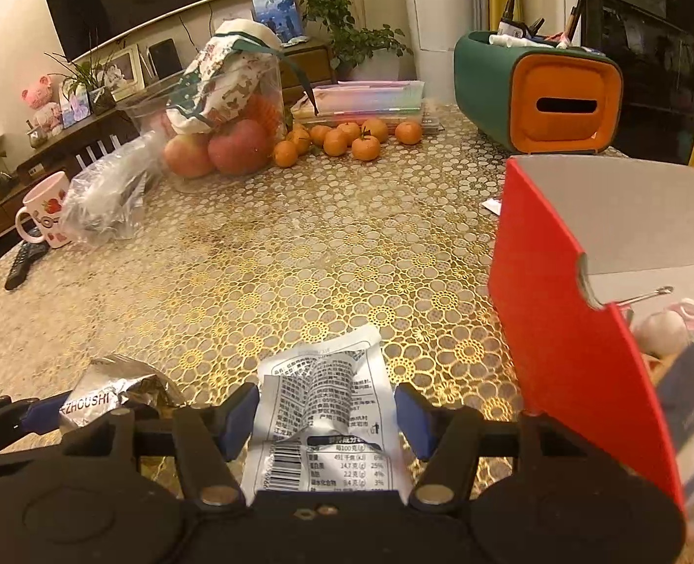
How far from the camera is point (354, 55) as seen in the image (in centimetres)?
133.7

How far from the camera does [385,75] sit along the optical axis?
1448 millimetres

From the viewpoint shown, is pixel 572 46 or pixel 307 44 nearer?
pixel 572 46

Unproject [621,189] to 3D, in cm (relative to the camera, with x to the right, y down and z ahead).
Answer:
(19.4, -6.9, 20.0)

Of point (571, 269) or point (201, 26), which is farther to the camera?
point (201, 26)

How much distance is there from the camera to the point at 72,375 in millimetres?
260

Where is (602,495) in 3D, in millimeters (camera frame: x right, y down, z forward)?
(49, 38, 47)

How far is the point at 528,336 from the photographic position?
0.632 feet

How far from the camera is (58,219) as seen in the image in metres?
0.41

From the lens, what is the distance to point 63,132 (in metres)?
1.36

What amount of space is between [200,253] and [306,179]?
6.07 inches

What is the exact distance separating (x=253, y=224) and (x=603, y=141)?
0.45 m

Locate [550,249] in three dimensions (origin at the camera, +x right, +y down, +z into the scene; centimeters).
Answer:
(9.8, -1.7, 15.7)

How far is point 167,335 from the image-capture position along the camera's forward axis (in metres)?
0.28

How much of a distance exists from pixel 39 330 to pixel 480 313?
0.46 metres

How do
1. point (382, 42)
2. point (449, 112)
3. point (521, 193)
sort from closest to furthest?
point (521, 193) → point (449, 112) → point (382, 42)

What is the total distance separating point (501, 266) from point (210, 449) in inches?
8.46

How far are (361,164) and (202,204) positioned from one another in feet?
0.66

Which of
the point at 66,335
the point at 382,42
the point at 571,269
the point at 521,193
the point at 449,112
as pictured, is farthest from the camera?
the point at 382,42

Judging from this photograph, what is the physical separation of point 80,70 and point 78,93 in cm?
14.1

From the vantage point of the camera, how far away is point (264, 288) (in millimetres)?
301

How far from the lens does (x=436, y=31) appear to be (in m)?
1.26

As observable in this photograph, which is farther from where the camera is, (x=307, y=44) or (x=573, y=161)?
(x=307, y=44)
